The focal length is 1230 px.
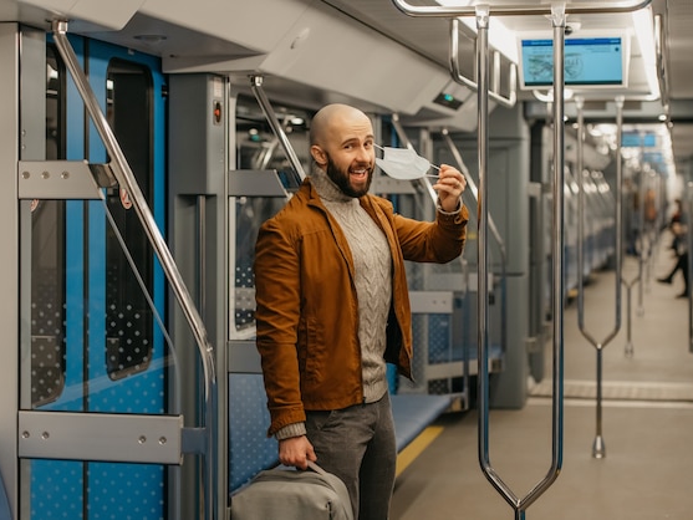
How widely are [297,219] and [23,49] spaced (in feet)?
3.22

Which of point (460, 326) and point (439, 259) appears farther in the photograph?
point (460, 326)

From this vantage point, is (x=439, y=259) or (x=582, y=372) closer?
(x=439, y=259)

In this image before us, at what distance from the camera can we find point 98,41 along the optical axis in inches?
175

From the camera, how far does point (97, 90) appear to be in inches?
177

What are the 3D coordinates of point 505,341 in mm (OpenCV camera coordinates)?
(1210, 619, 9302)

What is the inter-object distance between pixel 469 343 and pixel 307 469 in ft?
14.8

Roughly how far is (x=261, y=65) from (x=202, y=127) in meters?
0.36

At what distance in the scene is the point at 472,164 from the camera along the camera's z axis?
9586 mm

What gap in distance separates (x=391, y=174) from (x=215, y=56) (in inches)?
64.7

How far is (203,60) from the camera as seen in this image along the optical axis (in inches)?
191

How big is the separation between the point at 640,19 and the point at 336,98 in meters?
1.59

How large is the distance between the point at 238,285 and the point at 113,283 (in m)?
1.13

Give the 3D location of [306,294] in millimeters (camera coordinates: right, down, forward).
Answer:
(-112, 96, 3437)

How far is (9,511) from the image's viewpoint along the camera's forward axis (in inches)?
147

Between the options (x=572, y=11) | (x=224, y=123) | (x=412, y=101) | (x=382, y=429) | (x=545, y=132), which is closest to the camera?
(x=572, y=11)

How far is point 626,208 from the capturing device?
1215 inches

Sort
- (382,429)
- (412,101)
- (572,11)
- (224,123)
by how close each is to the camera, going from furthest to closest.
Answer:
(412,101) → (224,123) → (382,429) → (572,11)

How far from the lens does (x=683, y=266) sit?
22.2 metres

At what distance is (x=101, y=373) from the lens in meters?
4.39

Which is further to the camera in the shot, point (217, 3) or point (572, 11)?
point (217, 3)

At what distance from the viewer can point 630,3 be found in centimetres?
311

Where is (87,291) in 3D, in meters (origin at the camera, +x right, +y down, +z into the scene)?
(-0.91, 0.11, 4.31)
